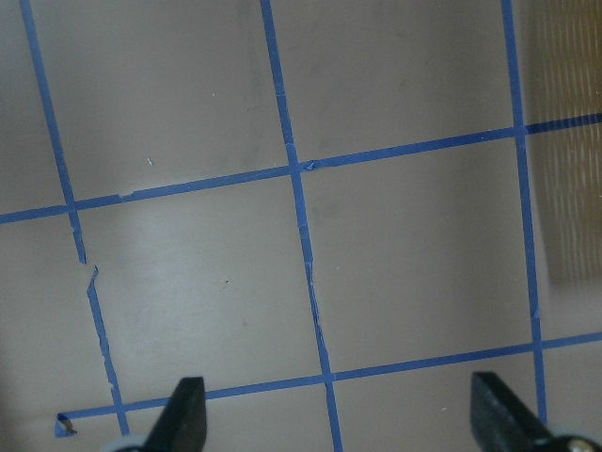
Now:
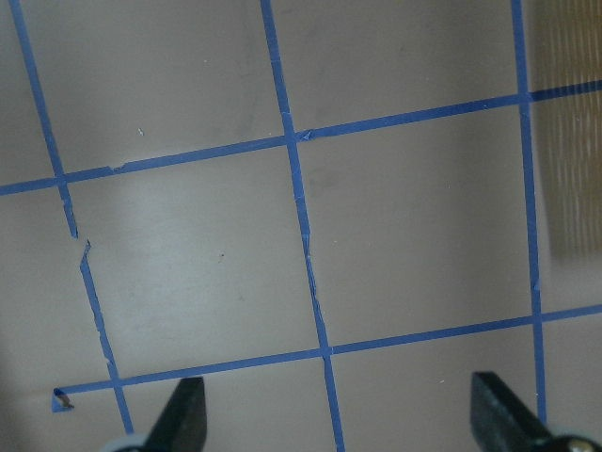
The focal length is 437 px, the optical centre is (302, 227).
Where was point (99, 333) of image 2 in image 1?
[103, 358]
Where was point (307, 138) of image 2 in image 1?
[310, 169]
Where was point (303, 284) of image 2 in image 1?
[306, 311]
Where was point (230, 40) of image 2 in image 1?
[238, 75]
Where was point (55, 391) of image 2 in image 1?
[59, 416]
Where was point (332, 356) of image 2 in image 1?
[334, 382]
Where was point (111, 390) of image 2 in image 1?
[114, 415]
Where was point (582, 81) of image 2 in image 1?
[576, 115]
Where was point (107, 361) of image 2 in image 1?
[111, 386]
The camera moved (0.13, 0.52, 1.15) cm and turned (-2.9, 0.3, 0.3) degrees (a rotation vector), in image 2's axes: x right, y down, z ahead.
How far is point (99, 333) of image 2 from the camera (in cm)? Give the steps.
Match in image 1: (103, 358)
Lens distortion: small
Without the rotation = (103, 358) rotated by (2.9, -0.3, -0.3) degrees = (104, 336)
Parallax in x = 104 - 99 = 5 px, too small to triangulate
Estimated depth ≈ 49.1 cm
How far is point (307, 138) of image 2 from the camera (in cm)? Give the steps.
Match in image 1: (310, 169)
Lens distortion: small
Without the rotation = (310, 169) rotated by (2.9, -0.3, -0.3) degrees = (307, 146)
Parallax in y = 146 - 138 = 8 px, too small to triangulate
Estimated depth ≈ 44.5 cm
